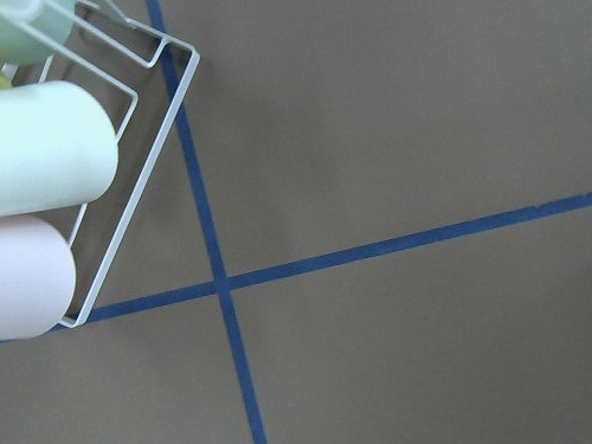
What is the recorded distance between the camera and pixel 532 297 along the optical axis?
15.28 inches

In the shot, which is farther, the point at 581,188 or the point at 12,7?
the point at 581,188

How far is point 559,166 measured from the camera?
0.390 meters

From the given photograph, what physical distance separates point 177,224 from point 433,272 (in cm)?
19.2

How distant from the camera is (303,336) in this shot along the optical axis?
0.401 meters

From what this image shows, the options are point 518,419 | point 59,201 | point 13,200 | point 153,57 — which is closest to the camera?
point 13,200

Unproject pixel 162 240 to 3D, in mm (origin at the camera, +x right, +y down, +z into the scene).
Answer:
(-100, 14, 413)

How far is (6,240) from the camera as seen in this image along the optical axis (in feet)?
0.958

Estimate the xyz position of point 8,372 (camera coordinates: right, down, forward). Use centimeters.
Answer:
(-22.0, 11.5, 41.9)

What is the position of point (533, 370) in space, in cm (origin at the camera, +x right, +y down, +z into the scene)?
(16.8, 10.5, 38.6)

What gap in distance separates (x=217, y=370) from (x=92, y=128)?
0.196m

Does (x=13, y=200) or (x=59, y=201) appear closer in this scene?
(x=13, y=200)

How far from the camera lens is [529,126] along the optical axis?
1.288ft

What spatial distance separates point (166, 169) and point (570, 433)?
347 mm

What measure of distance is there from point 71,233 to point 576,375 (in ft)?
1.247

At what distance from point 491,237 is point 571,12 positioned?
0.170 meters

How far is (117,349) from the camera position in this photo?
0.413 metres

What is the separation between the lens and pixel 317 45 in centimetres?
40.8

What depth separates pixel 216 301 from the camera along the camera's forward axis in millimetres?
408

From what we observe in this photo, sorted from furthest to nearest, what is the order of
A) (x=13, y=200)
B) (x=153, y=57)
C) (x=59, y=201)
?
(x=153, y=57)
(x=59, y=201)
(x=13, y=200)

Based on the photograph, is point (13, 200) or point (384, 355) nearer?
point (13, 200)

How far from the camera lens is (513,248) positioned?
39.1 centimetres

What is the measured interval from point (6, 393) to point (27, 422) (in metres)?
0.027
